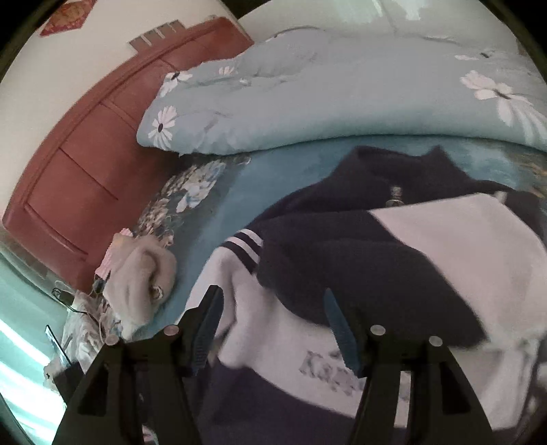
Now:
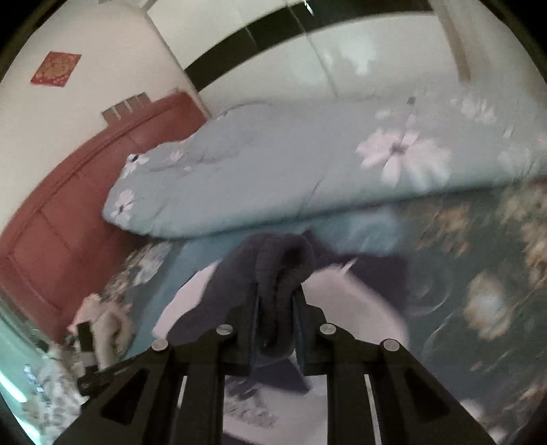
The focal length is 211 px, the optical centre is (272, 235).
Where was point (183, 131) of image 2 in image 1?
[227, 53]
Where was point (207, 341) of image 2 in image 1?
on the gripper
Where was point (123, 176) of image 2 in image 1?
[161, 95]
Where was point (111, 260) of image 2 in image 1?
[145, 189]
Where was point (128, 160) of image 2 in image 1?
[166, 79]
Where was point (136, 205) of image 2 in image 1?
[180, 121]
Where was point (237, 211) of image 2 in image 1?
[326, 119]
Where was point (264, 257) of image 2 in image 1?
moved
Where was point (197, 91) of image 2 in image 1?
[236, 18]
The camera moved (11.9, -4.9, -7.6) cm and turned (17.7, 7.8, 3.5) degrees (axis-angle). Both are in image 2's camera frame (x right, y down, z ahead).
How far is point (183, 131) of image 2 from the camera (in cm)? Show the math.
In image 1: (227, 53)
Lens distortion: too large to triangulate
Estimated depth ≈ 118.1 cm
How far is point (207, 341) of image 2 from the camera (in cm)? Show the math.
In image 1: it moves with the camera, so can't triangulate
Estimated depth ≈ 7.3 cm
